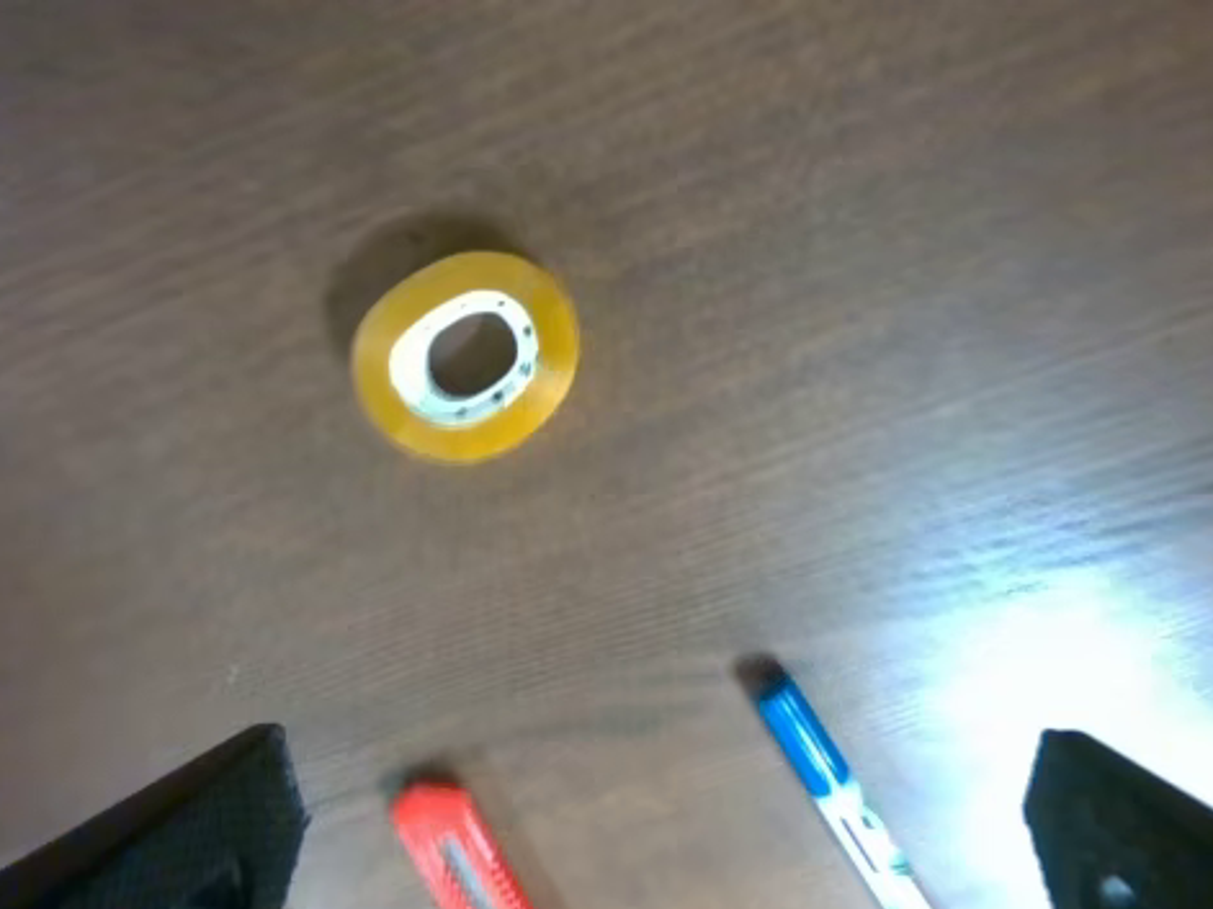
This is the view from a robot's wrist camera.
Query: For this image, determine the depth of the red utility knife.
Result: Roughly 26.2cm.
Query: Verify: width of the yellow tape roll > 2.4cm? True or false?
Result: True.
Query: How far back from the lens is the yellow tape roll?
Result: Roughly 22.0cm.
